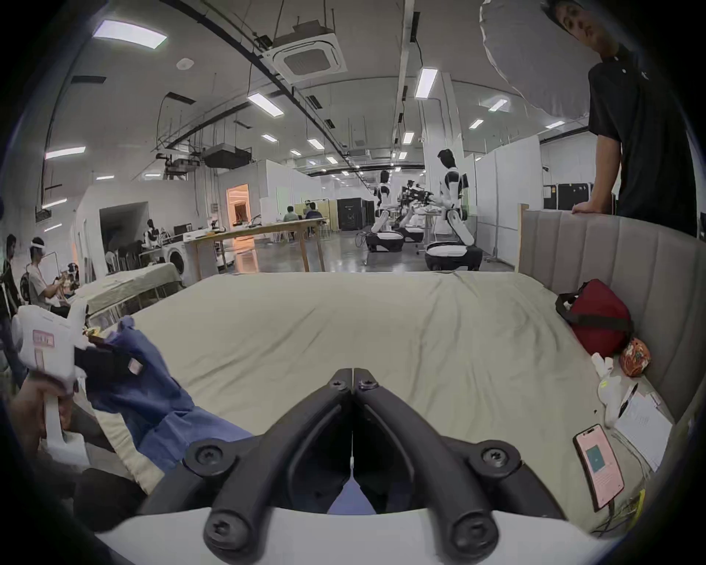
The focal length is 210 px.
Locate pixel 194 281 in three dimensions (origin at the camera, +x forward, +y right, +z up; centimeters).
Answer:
(229.7, -214.6, 1.3)

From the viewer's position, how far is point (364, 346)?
48.8 cm

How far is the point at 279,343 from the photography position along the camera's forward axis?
51.2 cm

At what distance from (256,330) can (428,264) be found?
2318 mm

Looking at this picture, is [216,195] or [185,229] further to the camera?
[216,195]

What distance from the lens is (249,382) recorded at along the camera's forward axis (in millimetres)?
372

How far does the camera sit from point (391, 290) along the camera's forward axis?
83.5cm

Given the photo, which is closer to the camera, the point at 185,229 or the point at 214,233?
the point at 214,233

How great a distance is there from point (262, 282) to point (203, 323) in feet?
1.55

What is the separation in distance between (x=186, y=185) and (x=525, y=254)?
9.15 m

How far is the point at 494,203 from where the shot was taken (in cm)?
269.3

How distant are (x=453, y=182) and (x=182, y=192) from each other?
8.38m

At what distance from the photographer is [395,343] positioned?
0.49m

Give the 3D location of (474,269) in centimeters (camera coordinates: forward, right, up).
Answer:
(223.1, 145.0, 16.6)

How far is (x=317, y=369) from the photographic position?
41.7 cm

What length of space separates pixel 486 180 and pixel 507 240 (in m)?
1.14

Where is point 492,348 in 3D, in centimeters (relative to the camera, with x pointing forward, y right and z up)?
(41.0, 33.1, -15.7)

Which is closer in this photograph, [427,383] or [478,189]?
[427,383]

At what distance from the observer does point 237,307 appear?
762 millimetres

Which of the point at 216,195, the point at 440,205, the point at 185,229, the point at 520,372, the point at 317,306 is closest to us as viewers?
the point at 520,372

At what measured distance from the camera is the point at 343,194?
7.87 m

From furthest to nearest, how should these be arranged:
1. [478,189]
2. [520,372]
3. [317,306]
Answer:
[478,189] → [317,306] → [520,372]

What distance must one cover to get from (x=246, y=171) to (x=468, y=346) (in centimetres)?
825.1
